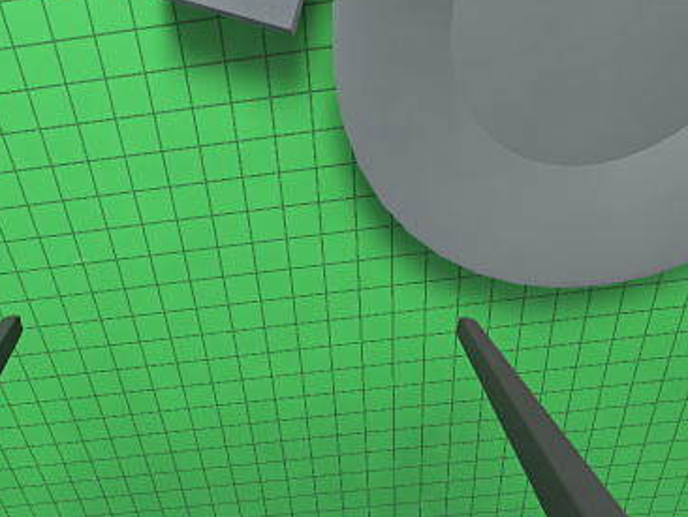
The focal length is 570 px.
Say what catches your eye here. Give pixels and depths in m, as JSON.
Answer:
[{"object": "plate", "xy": [596, 38], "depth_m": 0.178}]

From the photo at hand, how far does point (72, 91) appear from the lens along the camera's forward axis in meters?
0.162

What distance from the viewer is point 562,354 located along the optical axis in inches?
9.45

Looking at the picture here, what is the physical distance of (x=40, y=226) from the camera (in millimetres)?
180

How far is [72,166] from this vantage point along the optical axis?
17.3 centimetres

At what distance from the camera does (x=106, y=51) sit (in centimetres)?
15.9

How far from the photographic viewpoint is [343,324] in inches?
8.58

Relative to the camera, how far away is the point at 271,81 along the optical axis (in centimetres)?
17.2
